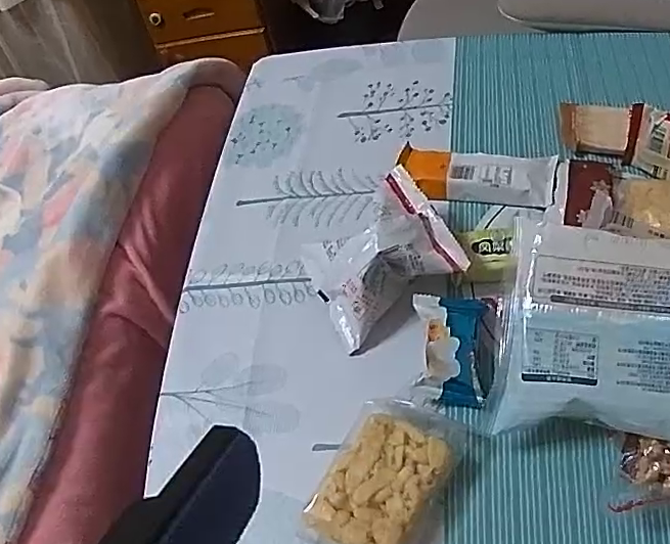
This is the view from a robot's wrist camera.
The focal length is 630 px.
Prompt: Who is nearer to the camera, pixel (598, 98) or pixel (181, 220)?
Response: Pixel (598, 98)

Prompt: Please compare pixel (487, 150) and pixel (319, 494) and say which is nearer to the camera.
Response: Pixel (319, 494)

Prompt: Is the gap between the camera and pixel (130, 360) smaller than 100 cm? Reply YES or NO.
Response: YES

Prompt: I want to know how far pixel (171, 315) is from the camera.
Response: 77 cm

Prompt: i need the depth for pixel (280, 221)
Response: 53 cm

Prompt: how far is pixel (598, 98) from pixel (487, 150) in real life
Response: 13 cm

